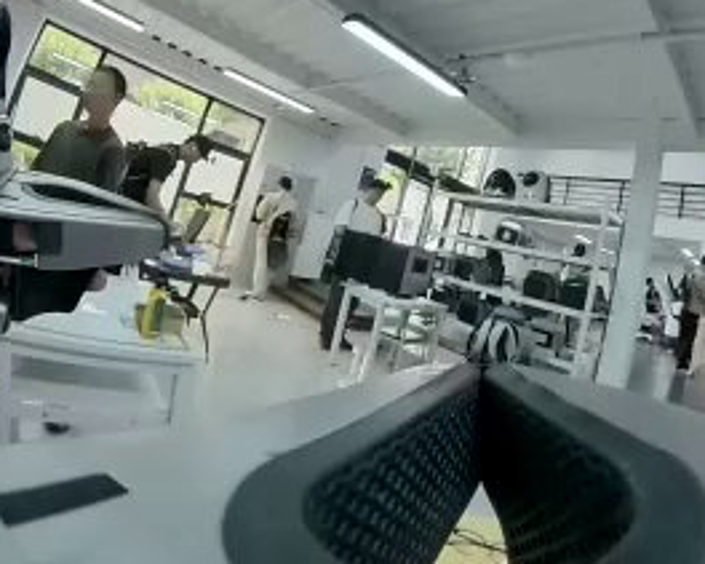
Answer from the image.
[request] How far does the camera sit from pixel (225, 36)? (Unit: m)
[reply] Maybe 4.035 m.
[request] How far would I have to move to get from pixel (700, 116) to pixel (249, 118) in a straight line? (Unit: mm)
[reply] Estimated: 5684 mm.
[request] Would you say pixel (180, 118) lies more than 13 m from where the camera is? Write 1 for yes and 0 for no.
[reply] 0
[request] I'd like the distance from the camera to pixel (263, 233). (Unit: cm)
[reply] Close to 584.6 cm.
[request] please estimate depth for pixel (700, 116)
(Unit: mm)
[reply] Its depth is about 2350 mm.
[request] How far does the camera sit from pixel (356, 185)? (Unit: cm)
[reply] Its depth is about 565.1 cm.
